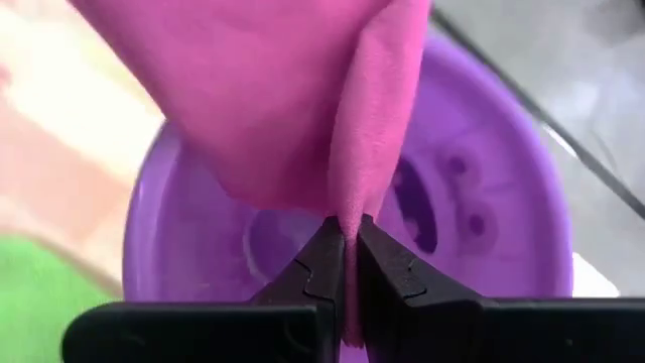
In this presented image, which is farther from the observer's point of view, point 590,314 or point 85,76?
point 85,76

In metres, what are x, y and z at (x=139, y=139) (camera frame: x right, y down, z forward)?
(-0.126, -0.028, 0.226)

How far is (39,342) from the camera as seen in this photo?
0.17 metres

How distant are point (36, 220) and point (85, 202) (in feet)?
0.09

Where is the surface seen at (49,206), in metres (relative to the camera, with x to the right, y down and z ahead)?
(-0.170, 0.017, 0.204)

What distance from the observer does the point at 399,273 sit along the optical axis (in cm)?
6.7

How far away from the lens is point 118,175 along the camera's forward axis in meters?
0.22

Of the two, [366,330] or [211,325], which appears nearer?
[211,325]

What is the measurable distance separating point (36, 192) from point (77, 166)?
26 mm

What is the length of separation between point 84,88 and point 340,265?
23.5 cm

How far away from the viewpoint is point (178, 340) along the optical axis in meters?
0.04

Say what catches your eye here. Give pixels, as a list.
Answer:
- purple plastic bucket (484,192)
- magenta cloth (293,101)

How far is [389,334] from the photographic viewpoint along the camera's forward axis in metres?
0.07

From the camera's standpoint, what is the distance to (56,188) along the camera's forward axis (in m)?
0.21

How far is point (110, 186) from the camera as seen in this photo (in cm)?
21.6

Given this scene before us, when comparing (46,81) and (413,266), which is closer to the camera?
(413,266)

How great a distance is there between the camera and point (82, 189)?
0.692 ft
